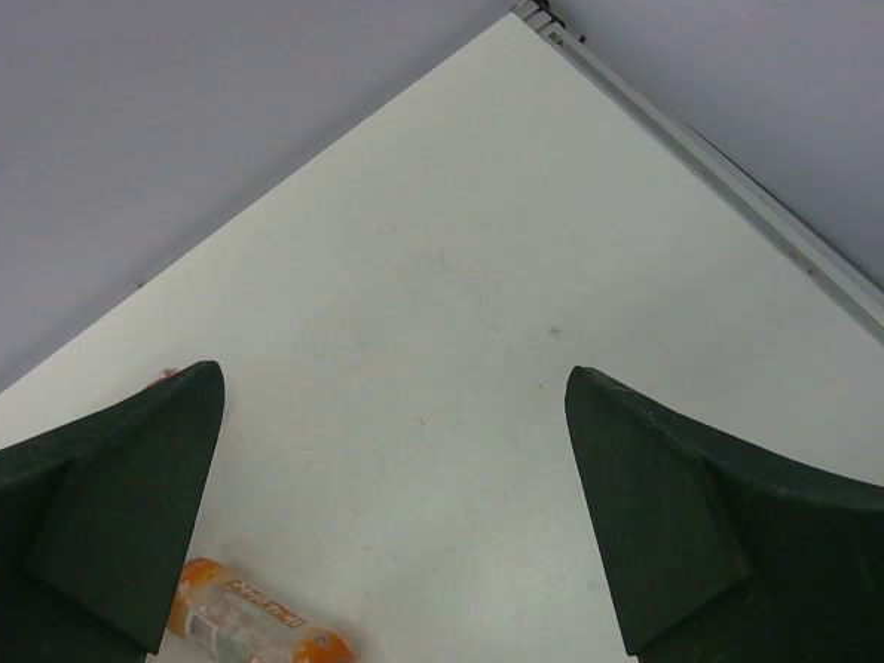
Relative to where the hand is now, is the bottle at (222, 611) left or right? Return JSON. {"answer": "left"}
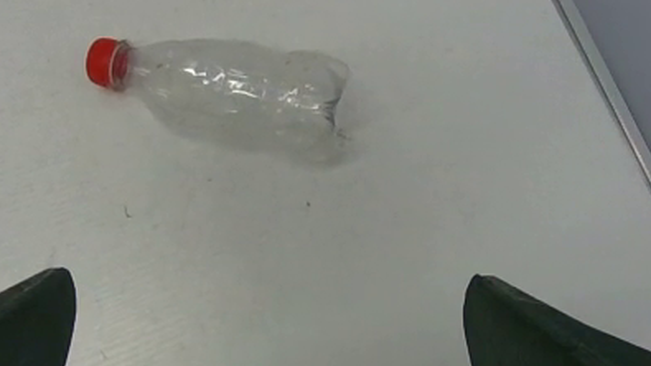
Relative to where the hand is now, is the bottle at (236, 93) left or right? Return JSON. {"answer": "left"}
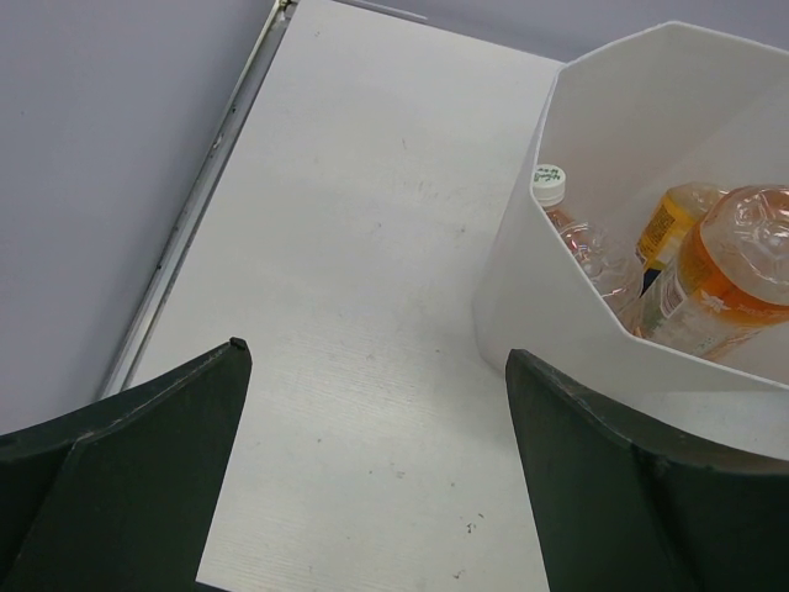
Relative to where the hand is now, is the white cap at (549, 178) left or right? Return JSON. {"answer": "right"}
